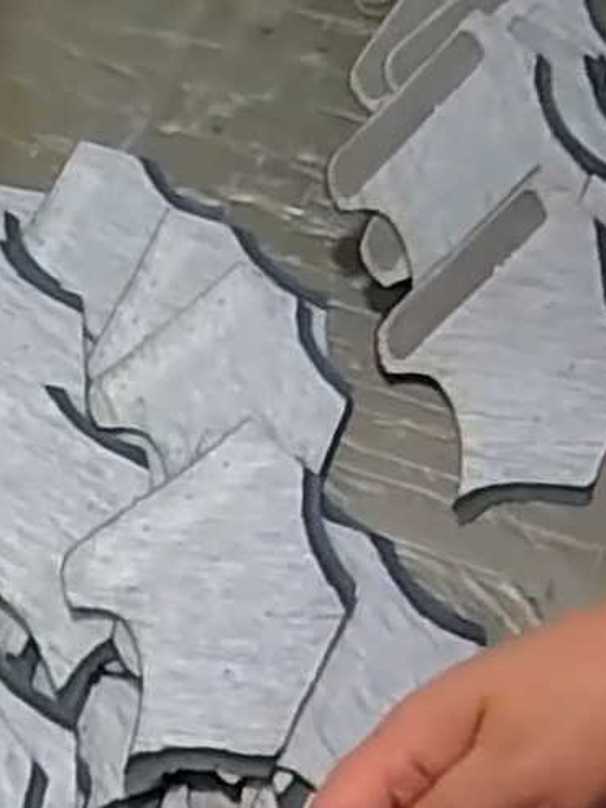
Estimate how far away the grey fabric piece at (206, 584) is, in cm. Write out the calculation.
Edge pixels: (173, 479), (264, 776)
Actual span ≈ 12.0 cm
Span in the image = √((264 − 173)² + (776 − 479)²) = 311 px
Focal length ≈ 1250 px
Depth = focal length × actual span ÷ span in the image = 1250 × 12.0 ÷ 311 = 48.2 cm
